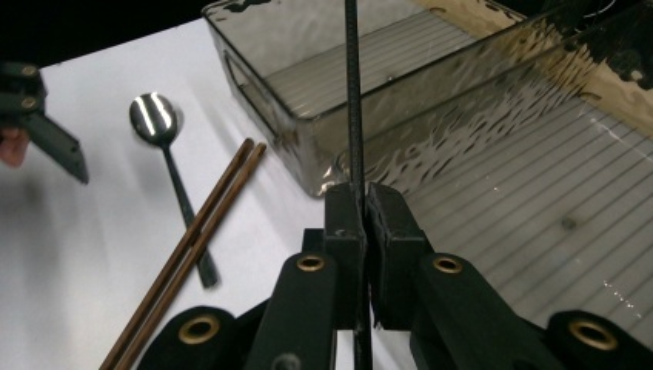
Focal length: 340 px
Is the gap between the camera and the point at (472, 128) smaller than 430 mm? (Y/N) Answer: Y
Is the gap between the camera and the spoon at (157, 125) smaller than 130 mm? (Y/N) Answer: N
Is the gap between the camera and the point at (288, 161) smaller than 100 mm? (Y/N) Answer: N
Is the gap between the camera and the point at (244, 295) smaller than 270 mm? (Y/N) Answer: Y
